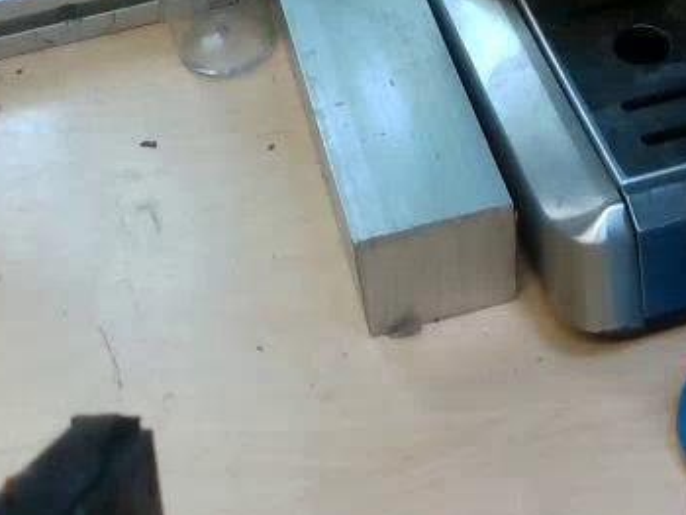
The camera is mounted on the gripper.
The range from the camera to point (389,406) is 38.1cm.
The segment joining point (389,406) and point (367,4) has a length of 14.5cm.
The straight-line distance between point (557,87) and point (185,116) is 16.2cm.
